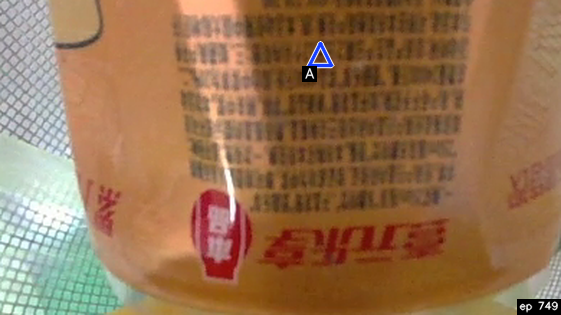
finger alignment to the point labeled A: left: 0.001 metres and up: 0.052 metres
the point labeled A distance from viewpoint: 0.055 metres
